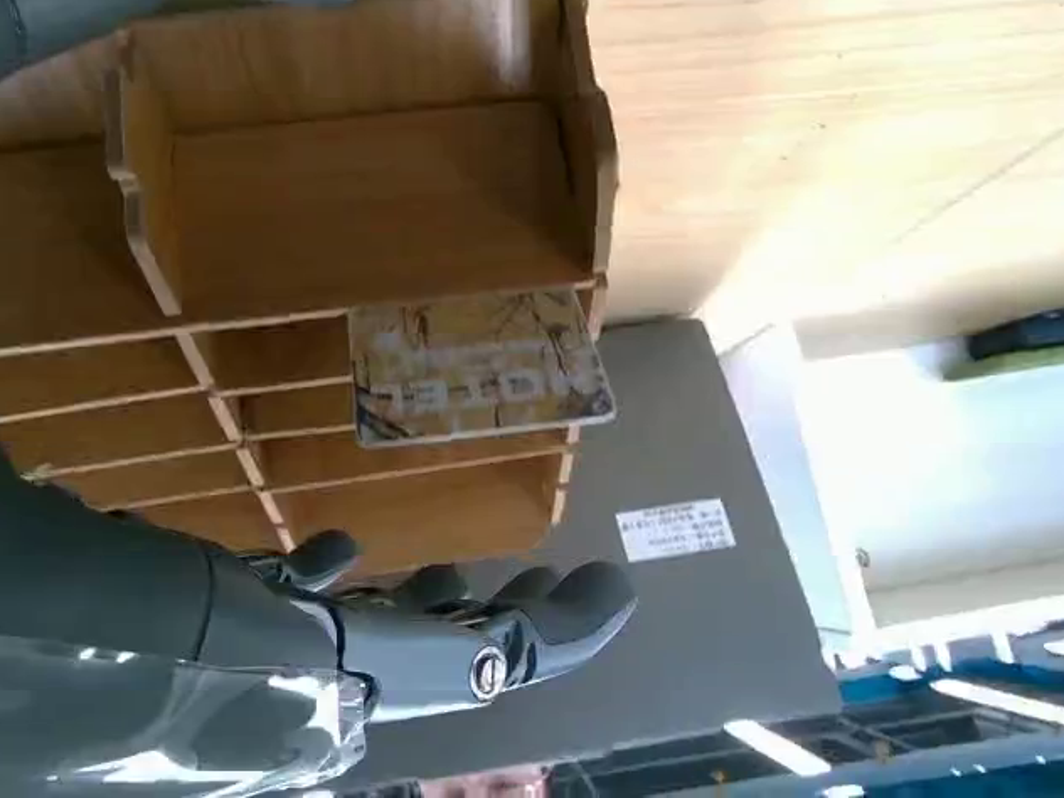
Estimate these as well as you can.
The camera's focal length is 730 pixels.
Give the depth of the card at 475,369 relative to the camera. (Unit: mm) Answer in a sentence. The z-distance from the camera to the card at 475,369 is 153 mm.
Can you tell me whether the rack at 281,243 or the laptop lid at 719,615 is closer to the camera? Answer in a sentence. Between the rack at 281,243 and the laptop lid at 719,615, the one closer to the camera is the rack.
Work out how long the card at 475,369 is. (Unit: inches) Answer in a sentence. Tip to tip, the card at 475,369 measures about 2.1 in.
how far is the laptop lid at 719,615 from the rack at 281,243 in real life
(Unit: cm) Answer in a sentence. As the crow flies, the rack at 281,243 to the laptop lid at 719,615 is 33.0 cm.
